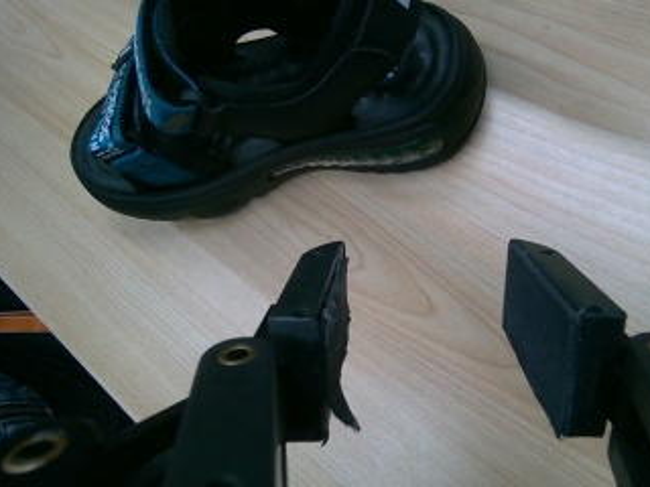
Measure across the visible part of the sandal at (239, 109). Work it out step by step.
Physical span ~ 17.8 cm
Endpoints: (90, 109), (480, 109)
Span in the image = 480 - 90 = 390 px
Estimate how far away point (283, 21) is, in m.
0.19
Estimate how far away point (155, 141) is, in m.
0.17
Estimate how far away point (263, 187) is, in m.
0.21
